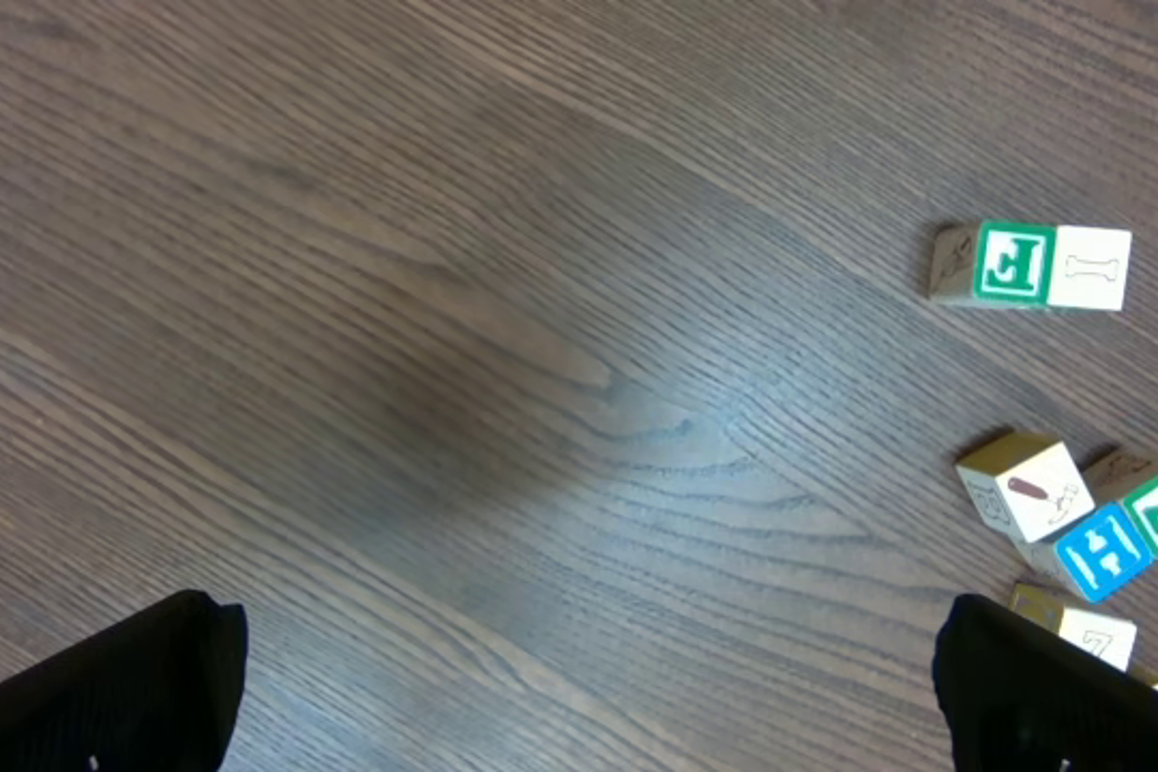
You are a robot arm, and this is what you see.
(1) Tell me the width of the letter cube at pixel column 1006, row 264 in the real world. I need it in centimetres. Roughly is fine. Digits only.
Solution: 3
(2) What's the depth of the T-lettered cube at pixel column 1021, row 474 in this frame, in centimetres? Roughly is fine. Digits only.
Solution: 27
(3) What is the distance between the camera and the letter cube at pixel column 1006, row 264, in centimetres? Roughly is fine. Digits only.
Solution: 26
